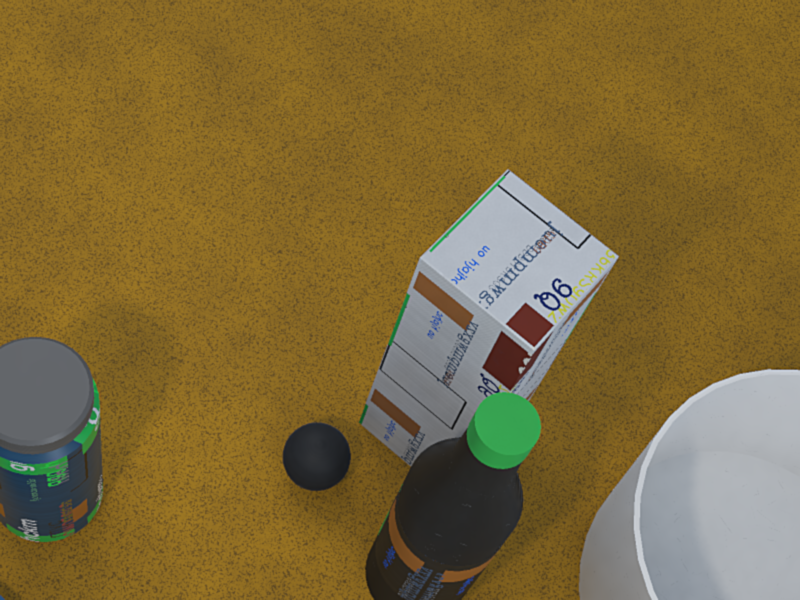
Between the ball at [316, 456] and the jar at [48, 440], what's closest to the camera?
jar
depth of the spot at [60, 491]
(Unit: inches) Digits only.
29.3
Which of these is closer to the viewer: the spot at [439, 75] or the box at [483, 316]?
box at [483, 316]
How far back from the lens is the bottle at [455, 506]? (Unit: inches) Digits only.
27.1
how far between the bottle at [455, 506] and the ball at [316, 456]
(Unit: inches) Digits only.
6.1
What's the length of the vector from the jar at [48, 440] to the box at [483, 316]? (Unit: inches) Digits only.
8.5
